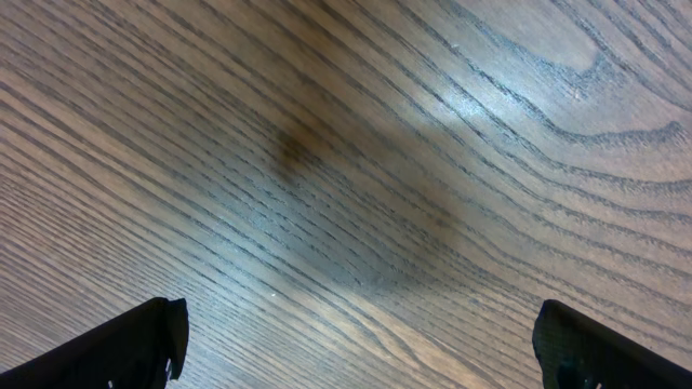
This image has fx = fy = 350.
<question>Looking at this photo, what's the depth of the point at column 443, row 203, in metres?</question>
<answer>0.131</answer>
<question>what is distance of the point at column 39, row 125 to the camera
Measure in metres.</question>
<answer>0.130</answer>
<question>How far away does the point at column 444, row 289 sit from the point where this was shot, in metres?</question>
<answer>0.145</answer>
